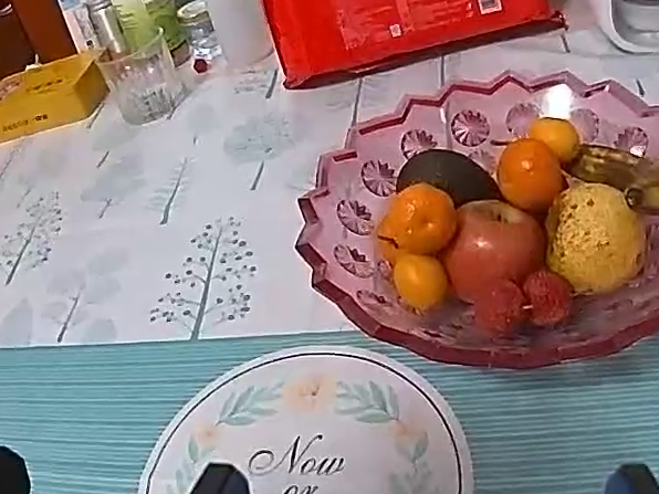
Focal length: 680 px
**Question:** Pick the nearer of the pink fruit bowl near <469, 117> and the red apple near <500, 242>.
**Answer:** The red apple

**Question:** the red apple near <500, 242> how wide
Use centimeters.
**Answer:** Approximately 6.4 centimeters

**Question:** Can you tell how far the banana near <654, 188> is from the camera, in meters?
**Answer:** Approximately 0.358 meters

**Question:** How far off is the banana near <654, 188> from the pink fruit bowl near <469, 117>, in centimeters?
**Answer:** Approximately 19.4 centimeters

